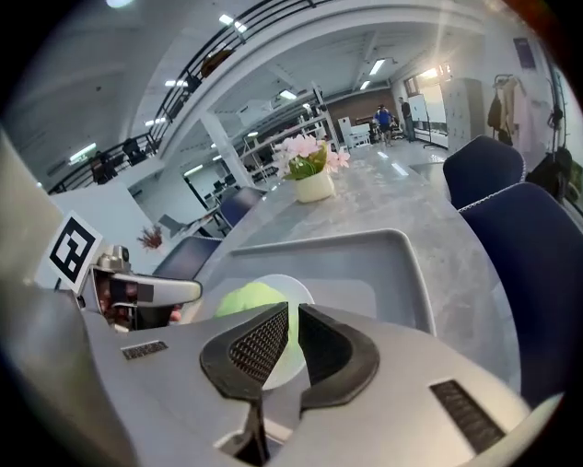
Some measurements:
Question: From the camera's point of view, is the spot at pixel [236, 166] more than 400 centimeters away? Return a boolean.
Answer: False

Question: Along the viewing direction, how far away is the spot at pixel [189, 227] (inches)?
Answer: 43 inches

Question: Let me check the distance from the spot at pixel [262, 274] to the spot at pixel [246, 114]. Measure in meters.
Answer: 2.81 meters

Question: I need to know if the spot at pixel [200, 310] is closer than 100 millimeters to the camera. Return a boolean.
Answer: False

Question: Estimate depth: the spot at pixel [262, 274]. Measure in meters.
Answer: 0.25 meters

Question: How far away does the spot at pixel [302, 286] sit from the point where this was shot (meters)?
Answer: 0.19 meters

